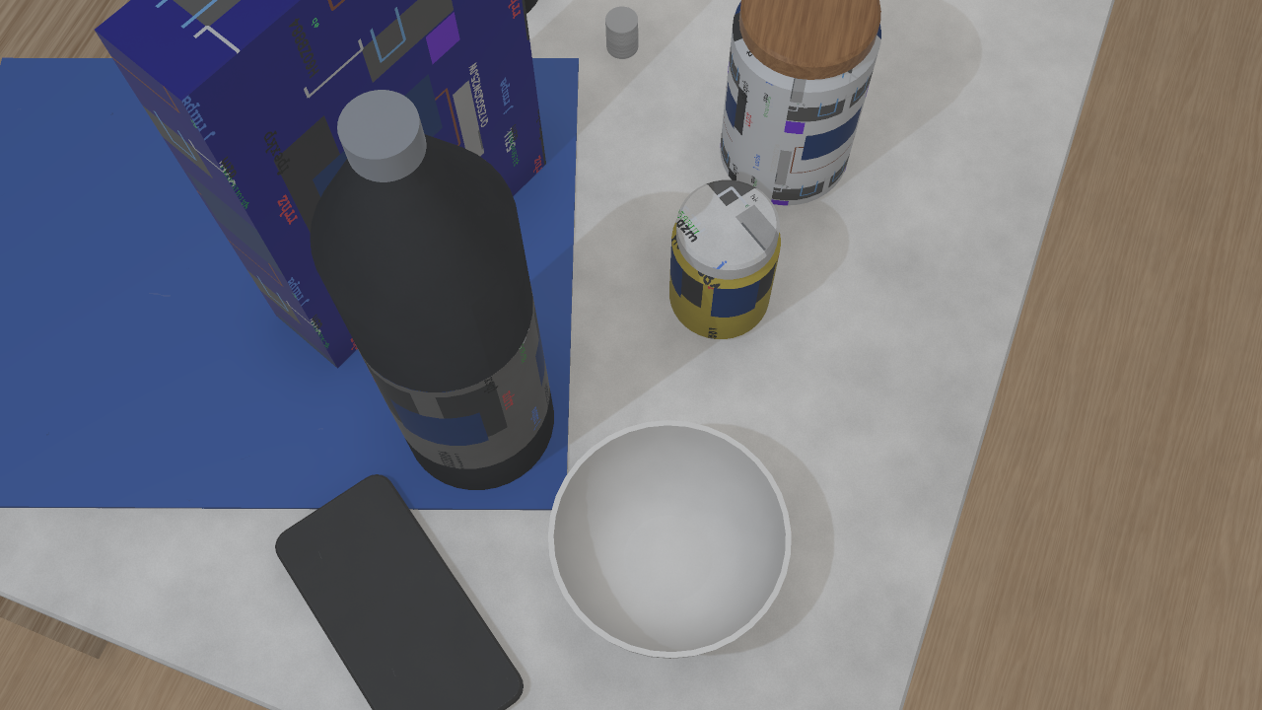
[request] Estimate depth: the bowl at (669, 538). [metres]
[reply] 0.715
[request] The cylinder at (621, 33) or the bottle at (436, 294), farther from camera?
[reply] cylinder
[request] Could you estimate how far the box at (288, 96) is from the camera, in metres?
[reply] 0.555
